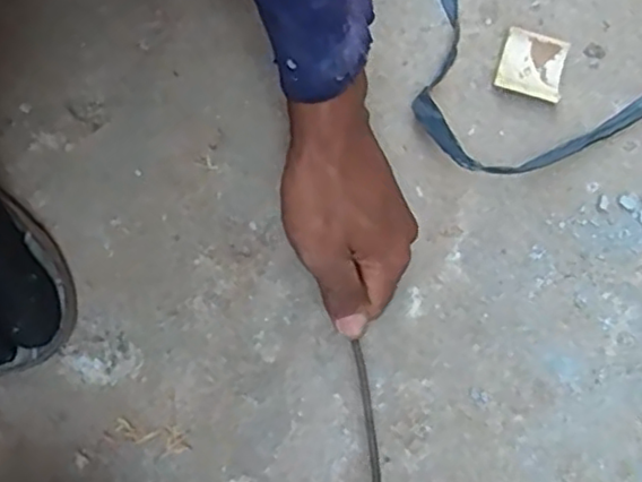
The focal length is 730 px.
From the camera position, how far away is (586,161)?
505mm

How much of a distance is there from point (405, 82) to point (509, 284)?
16.2 centimetres

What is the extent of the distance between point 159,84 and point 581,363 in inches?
13.71

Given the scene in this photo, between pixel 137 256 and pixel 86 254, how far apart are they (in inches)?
1.37

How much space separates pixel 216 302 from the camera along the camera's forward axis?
1.603 feet

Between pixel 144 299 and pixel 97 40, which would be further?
pixel 97 40

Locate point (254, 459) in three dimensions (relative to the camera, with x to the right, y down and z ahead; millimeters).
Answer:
(-41, 137, 464)

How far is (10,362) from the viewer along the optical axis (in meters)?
0.47

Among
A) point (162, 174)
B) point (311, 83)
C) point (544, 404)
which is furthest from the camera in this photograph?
point (162, 174)

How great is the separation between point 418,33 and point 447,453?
294 mm

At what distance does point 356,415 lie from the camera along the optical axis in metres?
0.47

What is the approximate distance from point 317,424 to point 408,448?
60 mm

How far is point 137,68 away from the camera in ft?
1.76

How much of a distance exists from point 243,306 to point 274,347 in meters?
0.03

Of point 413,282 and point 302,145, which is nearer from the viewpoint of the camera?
point 302,145

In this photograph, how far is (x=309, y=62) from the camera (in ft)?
1.19

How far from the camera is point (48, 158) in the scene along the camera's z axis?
20.45 inches

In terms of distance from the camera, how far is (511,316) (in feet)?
1.58

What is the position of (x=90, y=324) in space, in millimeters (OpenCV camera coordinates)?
(-151, 55, 493)

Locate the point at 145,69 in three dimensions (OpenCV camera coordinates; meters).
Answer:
(-0.126, -0.123, 0.536)

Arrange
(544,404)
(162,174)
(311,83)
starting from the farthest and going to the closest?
1. (162,174)
2. (544,404)
3. (311,83)

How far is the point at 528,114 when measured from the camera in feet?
1.70

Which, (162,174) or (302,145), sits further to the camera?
(162,174)
